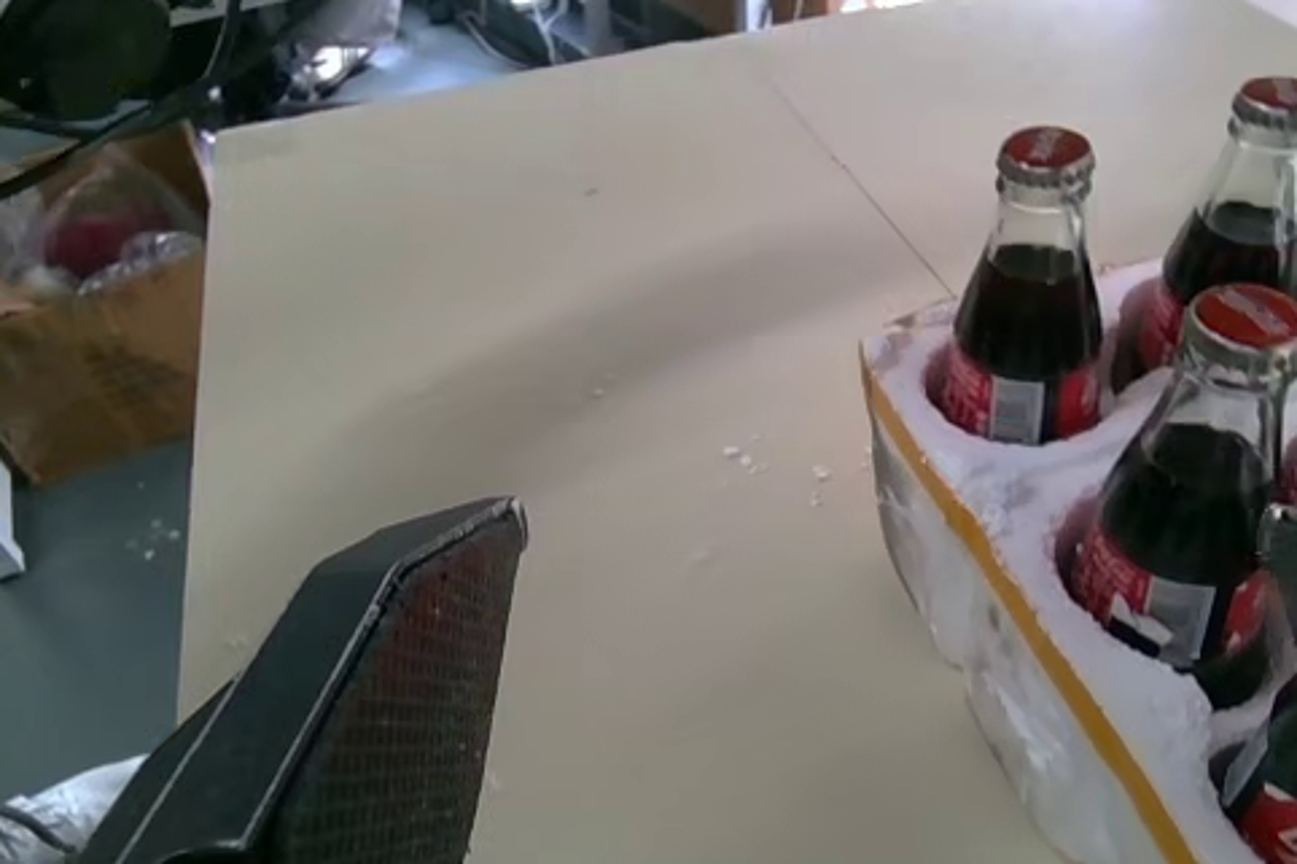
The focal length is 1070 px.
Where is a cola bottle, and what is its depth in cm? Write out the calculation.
Location: (1018, 372)
Edges: (1018, 133), (1018, 442)
Size in pixels = 442 - 133 = 309 px
Actual size ≈ 9.7 cm
Distance from the camera = focal length × actual size / size in pixels = 1070 × 9.7 / 309 = 33.6 cm
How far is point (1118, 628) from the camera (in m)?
0.294
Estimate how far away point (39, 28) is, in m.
0.310
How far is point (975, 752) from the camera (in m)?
0.373
